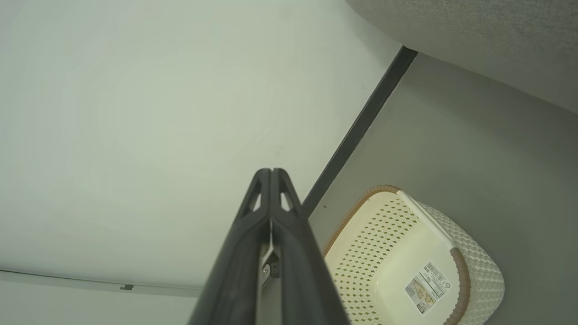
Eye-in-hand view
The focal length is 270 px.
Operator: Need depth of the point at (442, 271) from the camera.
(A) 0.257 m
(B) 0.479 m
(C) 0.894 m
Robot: B
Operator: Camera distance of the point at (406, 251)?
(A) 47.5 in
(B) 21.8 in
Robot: B
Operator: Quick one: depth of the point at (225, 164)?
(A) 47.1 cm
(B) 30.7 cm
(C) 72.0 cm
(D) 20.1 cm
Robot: C
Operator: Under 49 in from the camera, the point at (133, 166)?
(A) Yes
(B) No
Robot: A
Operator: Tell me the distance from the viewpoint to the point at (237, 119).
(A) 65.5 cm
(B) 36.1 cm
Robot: A
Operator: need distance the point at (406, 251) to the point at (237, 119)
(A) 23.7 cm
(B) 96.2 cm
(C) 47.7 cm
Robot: C
